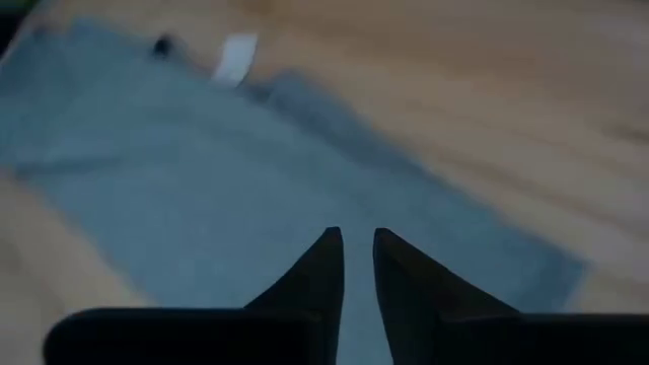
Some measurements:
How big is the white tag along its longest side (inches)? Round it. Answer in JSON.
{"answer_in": 2}
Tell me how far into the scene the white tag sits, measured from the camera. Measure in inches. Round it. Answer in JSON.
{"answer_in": 12}
